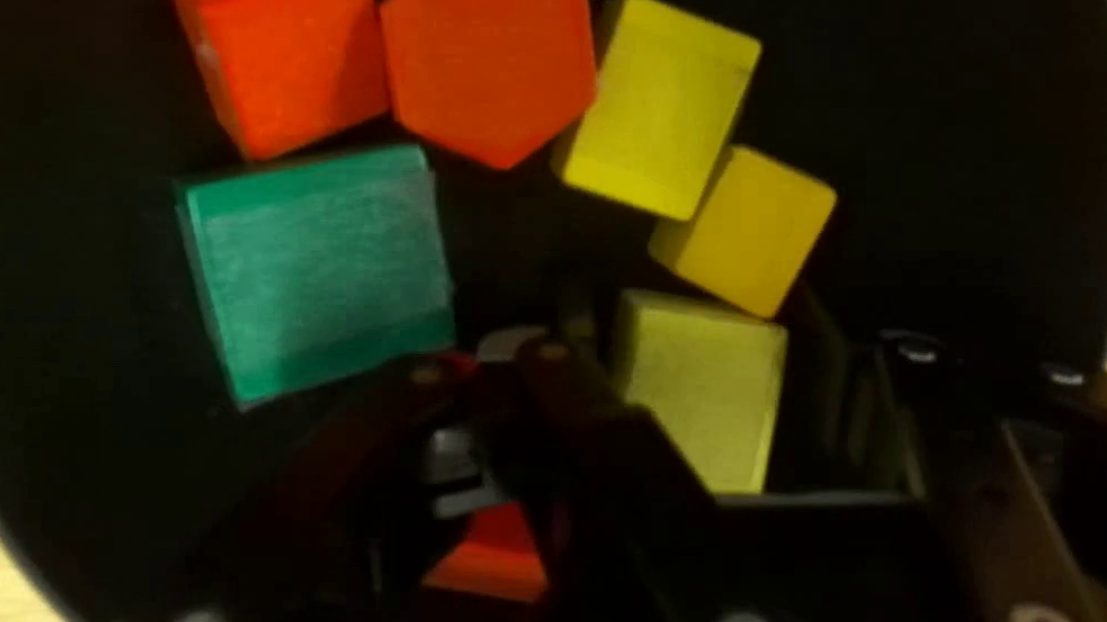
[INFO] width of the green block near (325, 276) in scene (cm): 4.1
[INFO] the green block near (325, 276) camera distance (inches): 5.5
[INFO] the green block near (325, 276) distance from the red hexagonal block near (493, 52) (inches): 1.8
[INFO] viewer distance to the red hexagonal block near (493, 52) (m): 0.132
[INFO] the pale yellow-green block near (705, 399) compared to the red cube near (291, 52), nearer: red cube
